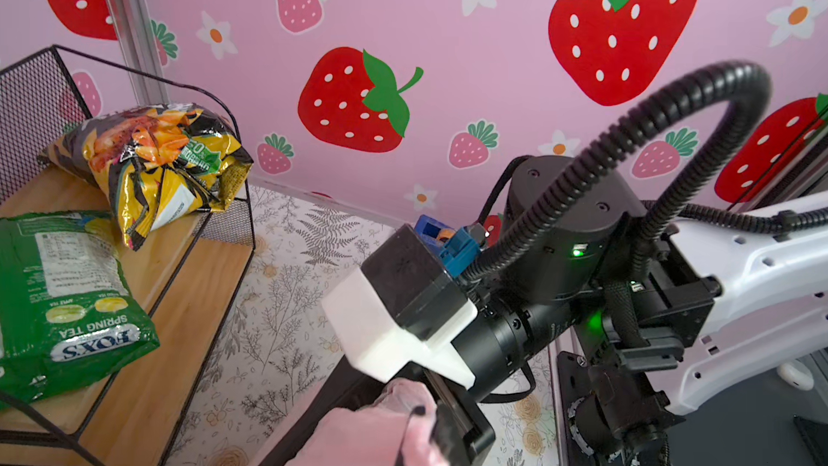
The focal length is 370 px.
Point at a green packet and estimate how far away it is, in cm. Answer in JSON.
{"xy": [35, 319], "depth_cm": 23.1}
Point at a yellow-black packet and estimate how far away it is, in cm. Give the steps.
Location: (166, 160)
Opposite edges: (108, 199), (217, 116)
Apparent size = √((217 - 108)² + (199 - 116)²) = 137 px
Real size ≈ 11.4 cm
Depth = focal length · real size / apparent size = 370 · 11.4 / 137 = 30.8 cm
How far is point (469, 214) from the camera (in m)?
0.691
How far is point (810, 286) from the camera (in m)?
0.238
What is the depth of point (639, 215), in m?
0.176
